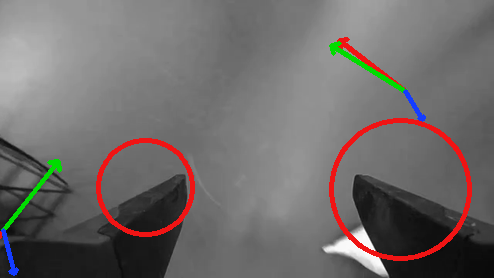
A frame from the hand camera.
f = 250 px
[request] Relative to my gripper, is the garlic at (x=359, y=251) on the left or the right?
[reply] Right.
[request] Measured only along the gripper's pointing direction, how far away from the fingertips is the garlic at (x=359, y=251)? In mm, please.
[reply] Roughly 86 millimeters.
